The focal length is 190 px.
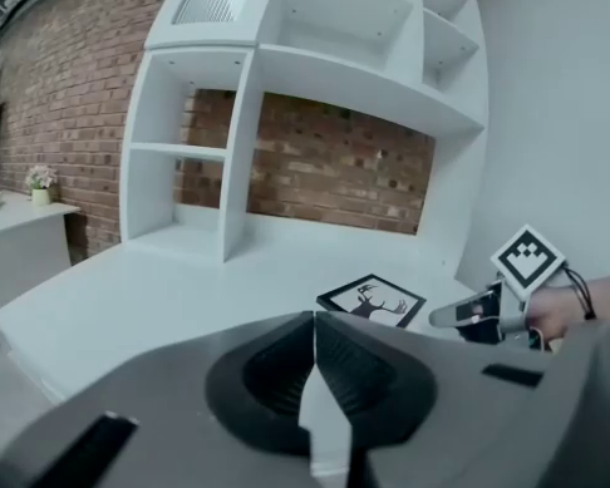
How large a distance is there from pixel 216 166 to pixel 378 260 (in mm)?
676

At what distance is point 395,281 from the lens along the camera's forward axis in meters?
0.48

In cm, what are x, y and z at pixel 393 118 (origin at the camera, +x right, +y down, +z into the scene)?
(31.7, -44.5, 54.7)

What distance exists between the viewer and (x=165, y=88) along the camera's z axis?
0.35 m

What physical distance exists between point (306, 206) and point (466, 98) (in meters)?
0.72

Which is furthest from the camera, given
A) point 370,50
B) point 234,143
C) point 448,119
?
point 370,50

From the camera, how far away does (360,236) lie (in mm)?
693

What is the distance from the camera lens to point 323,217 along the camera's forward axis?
0.75 m

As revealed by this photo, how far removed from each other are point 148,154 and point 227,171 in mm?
267

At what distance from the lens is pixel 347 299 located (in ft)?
1.20

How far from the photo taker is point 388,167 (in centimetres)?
70.9

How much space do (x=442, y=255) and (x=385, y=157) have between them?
17.66 inches

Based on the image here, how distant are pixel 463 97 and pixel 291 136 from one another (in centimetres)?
65.6

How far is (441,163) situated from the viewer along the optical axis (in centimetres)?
59.1

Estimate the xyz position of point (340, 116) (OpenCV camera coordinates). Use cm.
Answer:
(13.6, -49.1, 62.1)

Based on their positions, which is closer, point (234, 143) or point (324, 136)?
point (234, 143)

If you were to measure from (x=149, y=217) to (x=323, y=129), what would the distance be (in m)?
0.66

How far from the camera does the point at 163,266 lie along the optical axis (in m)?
0.36

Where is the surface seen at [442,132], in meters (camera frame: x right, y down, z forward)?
(0.514, -0.405, 0.530)

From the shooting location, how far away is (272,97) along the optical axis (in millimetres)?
573

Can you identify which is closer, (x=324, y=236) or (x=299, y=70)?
(x=299, y=70)

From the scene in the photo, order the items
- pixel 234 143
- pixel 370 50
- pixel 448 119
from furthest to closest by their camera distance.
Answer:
pixel 370 50 → pixel 448 119 → pixel 234 143

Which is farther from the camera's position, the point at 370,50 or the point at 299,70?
the point at 370,50
